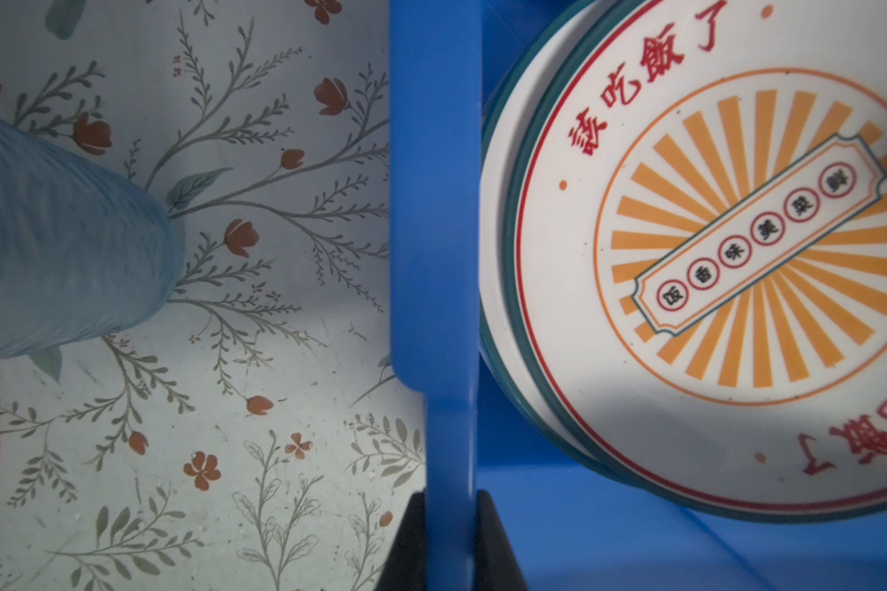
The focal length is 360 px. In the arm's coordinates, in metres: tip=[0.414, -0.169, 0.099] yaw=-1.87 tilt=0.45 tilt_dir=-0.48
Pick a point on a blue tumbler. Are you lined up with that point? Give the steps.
Blue tumbler: pixel (63, 247)
Spot straight below the gripper: (445, 515)
Gap right in the picture ≈ -0.113 m
Gap up in the picture ≈ 0.069 m
Picture right, in the arm's axes = (cos(yaw), sin(yaw)) = (cos(-1.87), sin(-1.87)) = (-0.295, -0.956)
Picture up, in the arm's axes = (-sin(yaw), cos(yaw)) = (0.956, -0.295)
Move = gap right · picture right + gap up · picture up = -0.113 · (-0.295, -0.956) + 0.069 · (0.956, -0.295) = (0.099, 0.088) m
New position = tip + move = (0.414, -0.169) + (0.099, 0.088) = (0.513, -0.081) m
Distance to move = √(0.099² + 0.088²) = 0.132 m
Lined up (within 0.02 m)? 0.132 ≥ 0.02, so no
